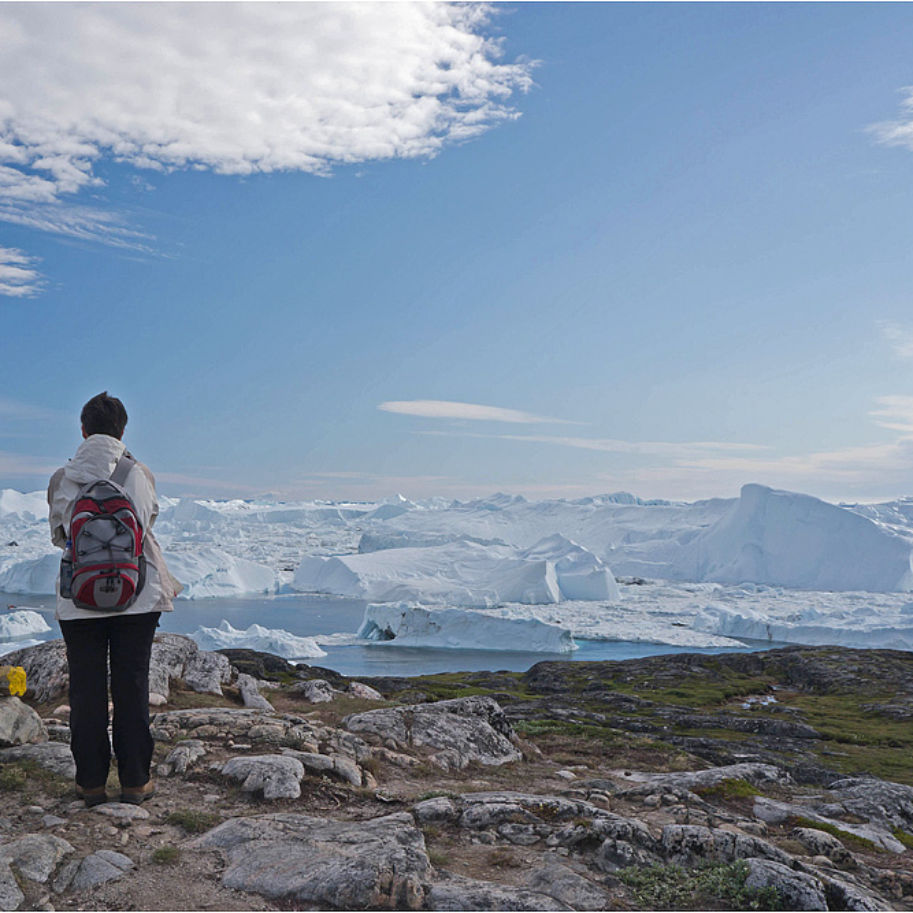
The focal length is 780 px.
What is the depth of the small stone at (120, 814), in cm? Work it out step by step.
Opposite edges: (91, 809), (149, 818)
Actual size: about 31.9 cm
Size in pixels = sqrt((149 - 91)^2 + (818 - 809)^2) = 59 px
Depth = focal length * actual size / size in pixels = 780 * 31.9 / 59 = 421.7 cm
